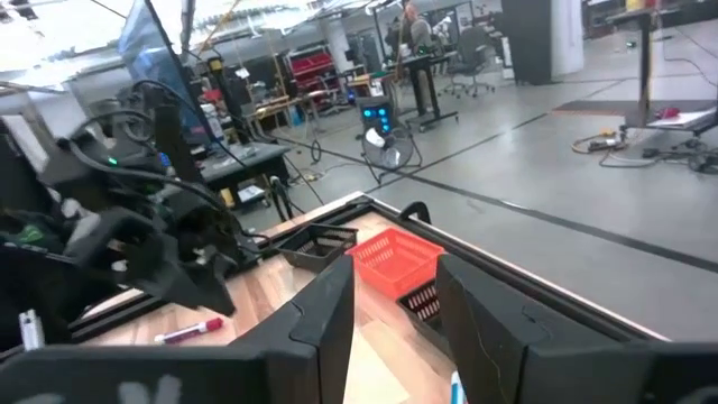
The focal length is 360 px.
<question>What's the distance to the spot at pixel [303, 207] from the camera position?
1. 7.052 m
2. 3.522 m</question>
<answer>2</answer>
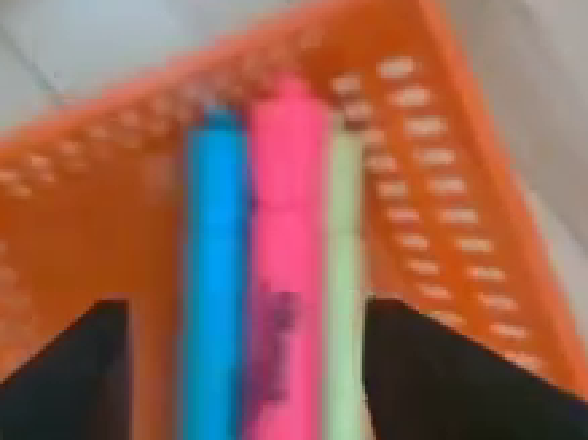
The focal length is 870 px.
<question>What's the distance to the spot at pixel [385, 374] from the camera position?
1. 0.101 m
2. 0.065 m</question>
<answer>1</answer>
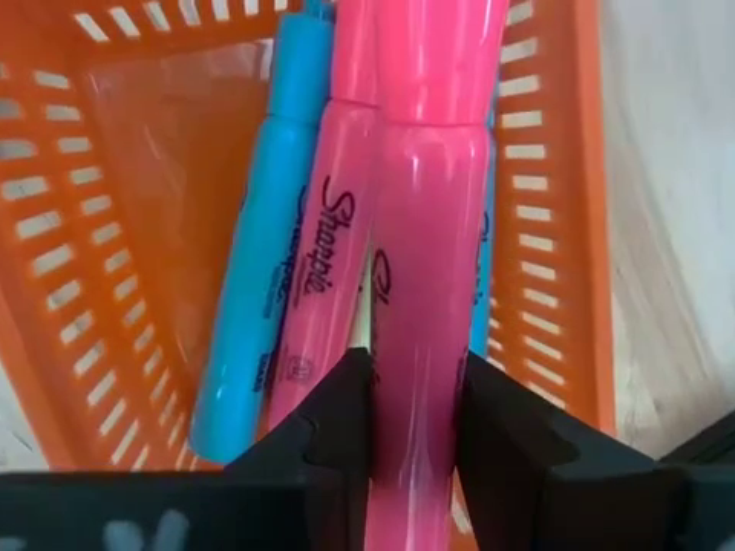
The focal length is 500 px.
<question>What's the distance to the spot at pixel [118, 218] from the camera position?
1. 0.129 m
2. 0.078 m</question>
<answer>1</answer>
